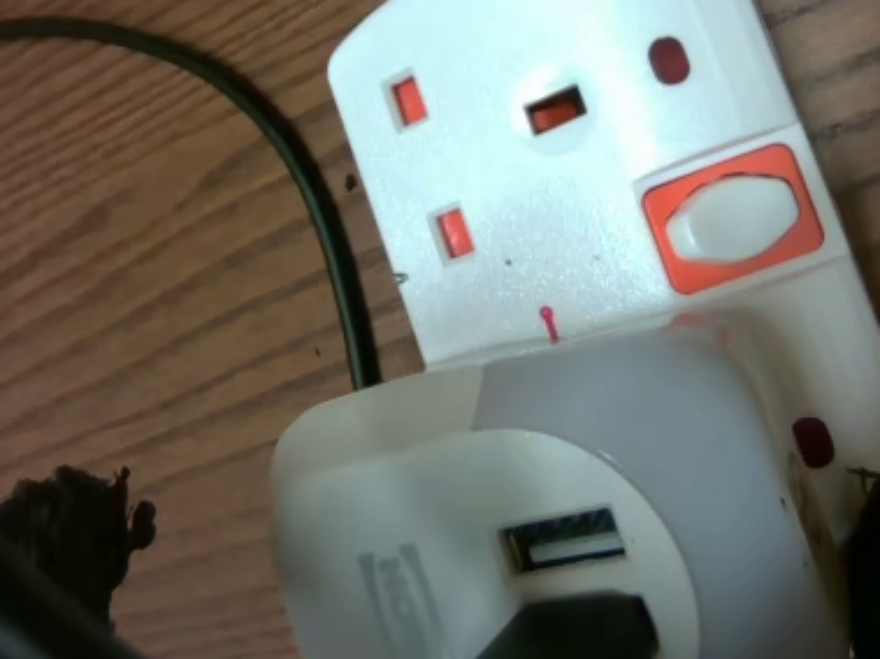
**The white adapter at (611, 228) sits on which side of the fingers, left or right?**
right

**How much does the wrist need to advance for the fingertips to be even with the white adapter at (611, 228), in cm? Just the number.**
2.6

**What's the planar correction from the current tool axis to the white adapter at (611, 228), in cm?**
1.6 right and 2.8 up

